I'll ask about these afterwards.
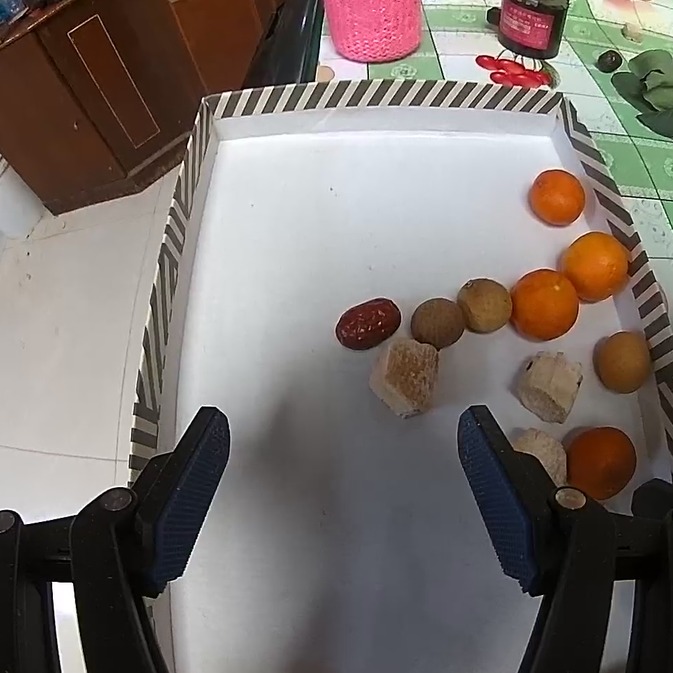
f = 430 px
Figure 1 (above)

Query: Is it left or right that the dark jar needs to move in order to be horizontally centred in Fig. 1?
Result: left
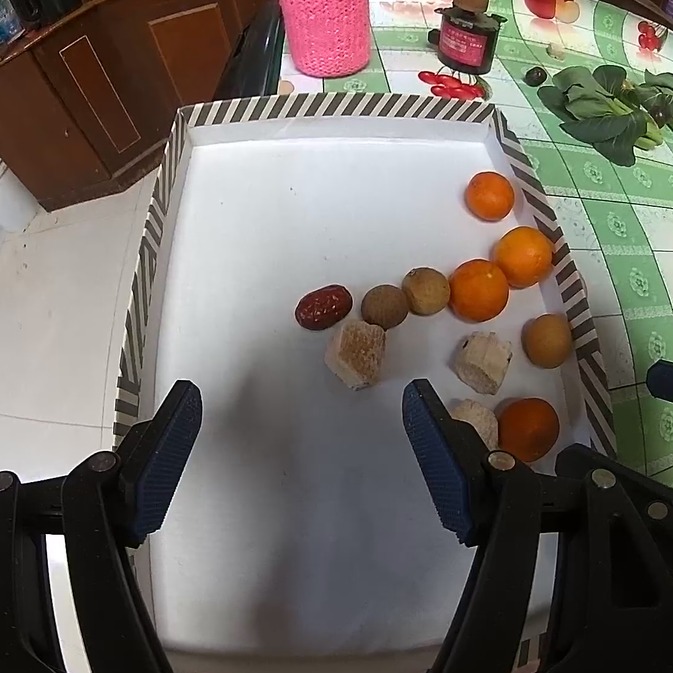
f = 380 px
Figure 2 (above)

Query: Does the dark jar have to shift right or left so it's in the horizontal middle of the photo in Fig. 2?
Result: left
